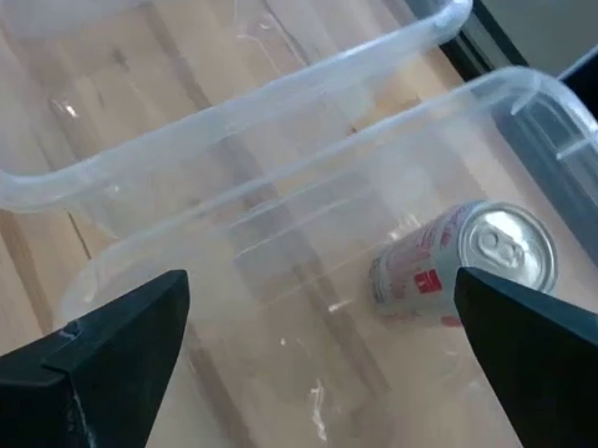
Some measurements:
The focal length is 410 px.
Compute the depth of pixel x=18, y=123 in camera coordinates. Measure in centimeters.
Roughly 30 centimetres.

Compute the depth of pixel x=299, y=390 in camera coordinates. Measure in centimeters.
Roughly 28 centimetres.

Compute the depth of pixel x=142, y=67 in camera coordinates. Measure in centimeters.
Roughly 33 centimetres.

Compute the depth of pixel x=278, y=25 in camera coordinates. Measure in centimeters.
Roughly 37 centimetres.

